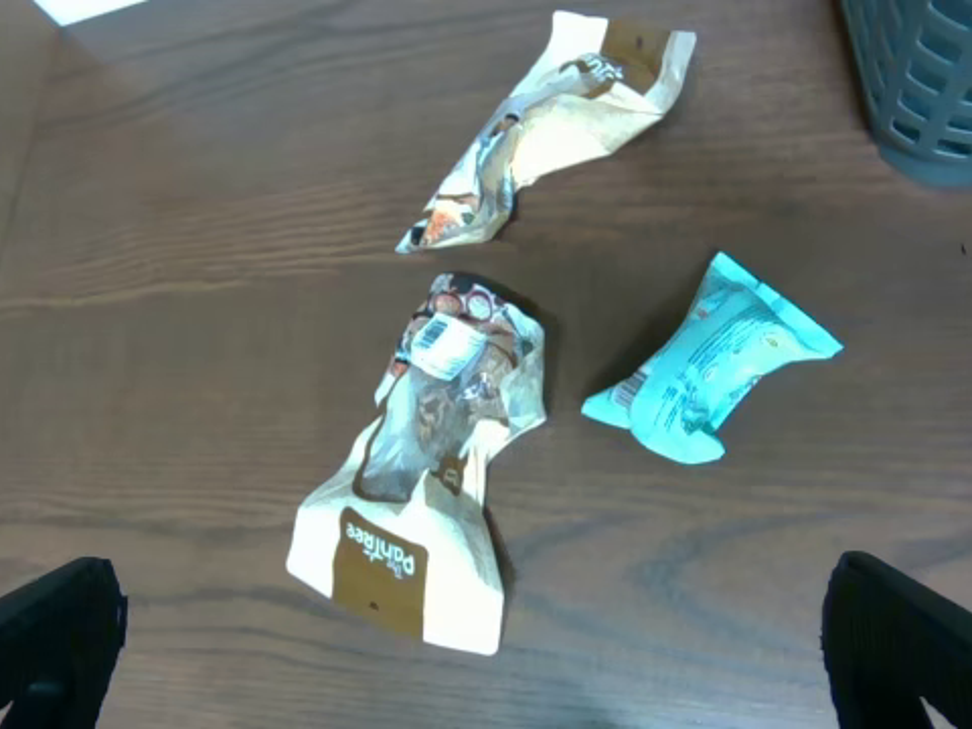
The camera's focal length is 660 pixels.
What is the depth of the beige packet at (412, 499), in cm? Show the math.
Physical span ~ 22.4 cm
Edges: (387, 627), (459, 273)
Span in the image = sqrt((459 - 387)**2 + (627 - 273)**2) = 361 px
Depth = focal length * physical span / span in the image = 660 * 22.4 / 361 = 41.0 cm
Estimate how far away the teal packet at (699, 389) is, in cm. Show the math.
Physical span ~ 11.4 cm
Edges: (648, 447), (782, 297)
Span in the image = sqrt((782 - 648)**2 + (447 - 297)**2) = 201 px
Depth = focal length * physical span / span in the image = 660 * 11.4 / 201 = 37.4 cm
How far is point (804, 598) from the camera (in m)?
0.34
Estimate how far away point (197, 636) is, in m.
0.45
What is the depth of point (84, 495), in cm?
51.5
